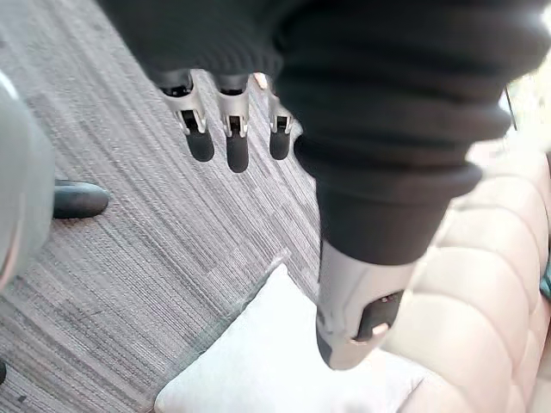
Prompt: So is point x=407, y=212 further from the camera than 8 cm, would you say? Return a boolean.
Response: False

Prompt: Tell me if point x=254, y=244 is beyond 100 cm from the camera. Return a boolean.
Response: False

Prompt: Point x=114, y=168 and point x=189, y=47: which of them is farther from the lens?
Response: point x=114, y=168

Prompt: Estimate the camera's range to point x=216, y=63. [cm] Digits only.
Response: 7.4

